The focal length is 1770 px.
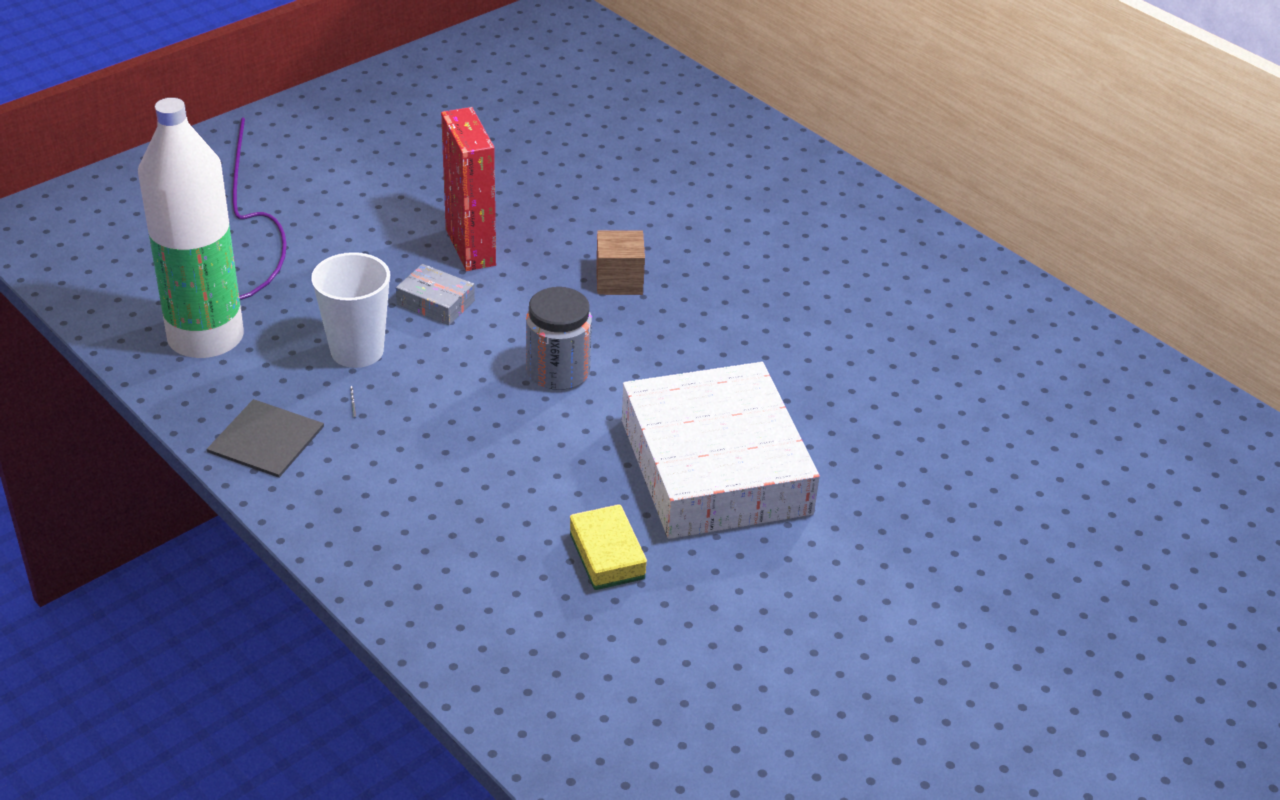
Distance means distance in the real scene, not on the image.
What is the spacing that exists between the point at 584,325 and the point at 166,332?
49.0 cm

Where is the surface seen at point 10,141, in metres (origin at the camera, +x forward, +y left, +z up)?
(2.229, 0.791, 0.325)

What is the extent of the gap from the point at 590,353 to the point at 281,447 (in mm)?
363

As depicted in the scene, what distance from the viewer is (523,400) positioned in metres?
2.013

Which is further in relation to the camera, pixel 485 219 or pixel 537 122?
pixel 537 122

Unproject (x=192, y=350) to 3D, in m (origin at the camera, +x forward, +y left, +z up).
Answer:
(2.038, 0.514, 0.057)

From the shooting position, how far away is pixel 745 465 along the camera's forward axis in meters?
1.862

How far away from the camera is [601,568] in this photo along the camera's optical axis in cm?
178.3

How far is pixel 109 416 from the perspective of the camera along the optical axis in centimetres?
258.2

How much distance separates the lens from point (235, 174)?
7.599 feet

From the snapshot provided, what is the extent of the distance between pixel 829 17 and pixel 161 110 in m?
0.912

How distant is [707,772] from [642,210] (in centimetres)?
89.2

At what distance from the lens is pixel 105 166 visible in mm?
2327

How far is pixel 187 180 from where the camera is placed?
74.52 inches

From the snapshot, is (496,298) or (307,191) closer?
(496,298)

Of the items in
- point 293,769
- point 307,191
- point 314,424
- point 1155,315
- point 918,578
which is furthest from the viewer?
point 293,769

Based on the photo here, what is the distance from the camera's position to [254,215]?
7.393ft

